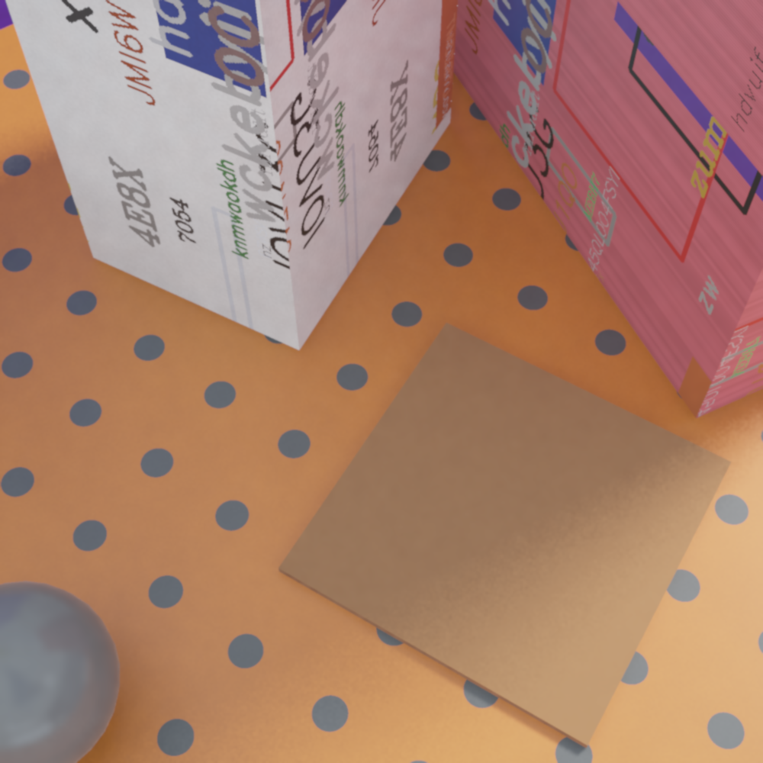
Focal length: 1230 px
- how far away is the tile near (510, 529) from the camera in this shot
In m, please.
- 0.306 m
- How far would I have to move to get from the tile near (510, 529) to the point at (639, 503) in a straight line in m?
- 0.034 m
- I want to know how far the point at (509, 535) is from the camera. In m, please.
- 0.305 m
